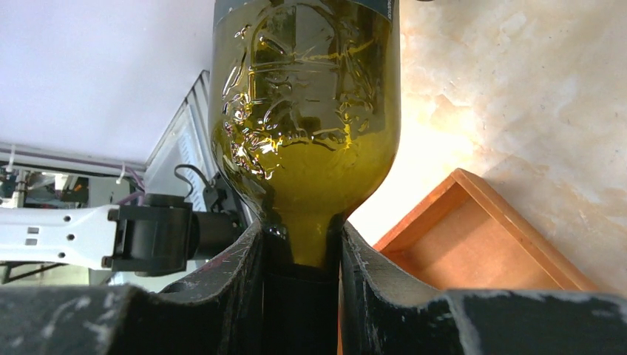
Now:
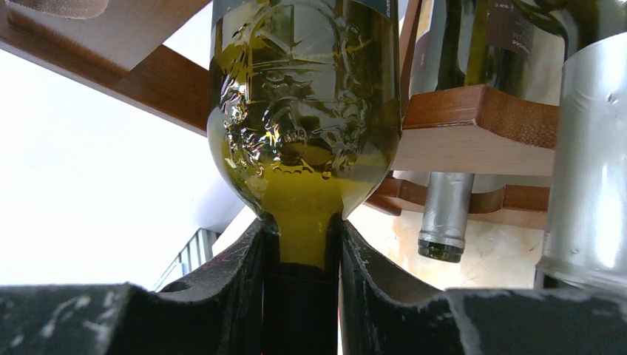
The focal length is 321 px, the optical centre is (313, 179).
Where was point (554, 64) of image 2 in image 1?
out of view
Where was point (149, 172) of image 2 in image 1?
out of view
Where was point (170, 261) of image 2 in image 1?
[177, 107]
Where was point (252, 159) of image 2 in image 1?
moved
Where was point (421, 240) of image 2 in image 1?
out of view
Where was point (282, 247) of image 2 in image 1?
moved
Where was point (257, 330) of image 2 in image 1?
on the gripper
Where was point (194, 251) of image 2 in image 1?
[200, 91]
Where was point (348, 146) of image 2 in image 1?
moved
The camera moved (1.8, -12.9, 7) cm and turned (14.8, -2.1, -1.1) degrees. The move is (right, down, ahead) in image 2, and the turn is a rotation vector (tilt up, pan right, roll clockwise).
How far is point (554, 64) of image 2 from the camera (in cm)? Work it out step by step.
Same point in image 1: out of view, so can't triangulate
Depth ≈ 22.5 cm
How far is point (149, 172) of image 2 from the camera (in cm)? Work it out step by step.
Same point in image 1: out of view, so can't triangulate
Depth ≈ 43.7 cm
